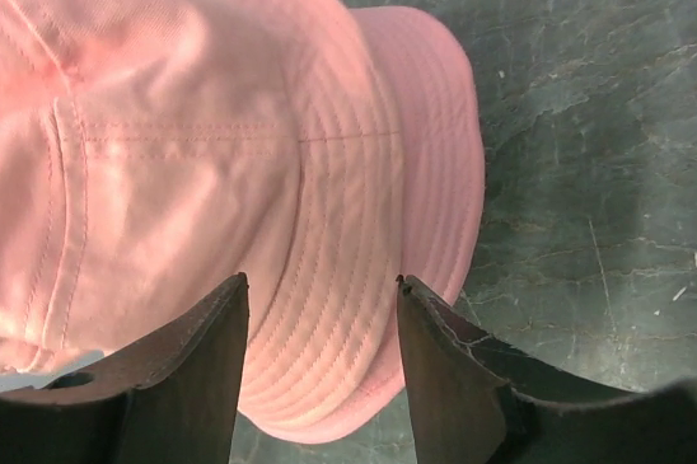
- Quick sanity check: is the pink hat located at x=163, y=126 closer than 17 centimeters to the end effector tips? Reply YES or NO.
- YES
